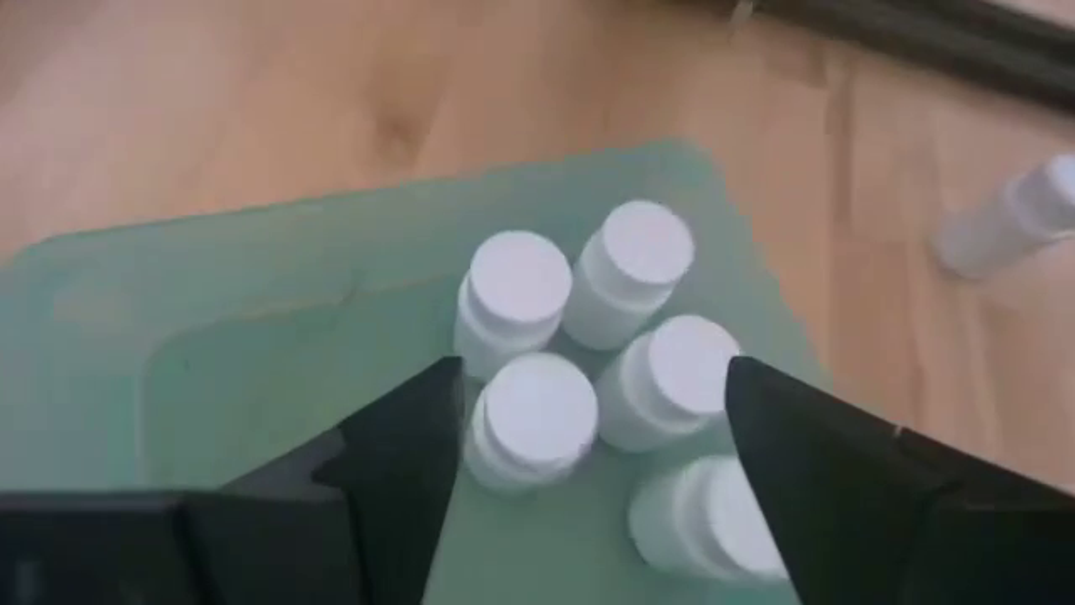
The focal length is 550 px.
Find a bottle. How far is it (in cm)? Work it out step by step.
Location: (635, 259)
Edges: (584, 250), (663, 303)
Apparent size = sqrt((663 - 584)**2 + (303 - 250)**2) = 95 px
Real size ~ 3.7 cm
Depth = focal length * real size / apparent size = 550 * 3.7 / 95 = 21.4 cm
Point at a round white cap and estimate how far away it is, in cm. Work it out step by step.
Location: (540, 392)
Edges: (541, 353), (541, 466)
Apparent size = 466 - 353 = 113 px
Real size ~ 3.5 cm
Depth = focal length * real size / apparent size = 550 * 3.5 / 113 = 17.0 cm
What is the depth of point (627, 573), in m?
0.223
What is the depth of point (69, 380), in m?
0.205
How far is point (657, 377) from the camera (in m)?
0.184
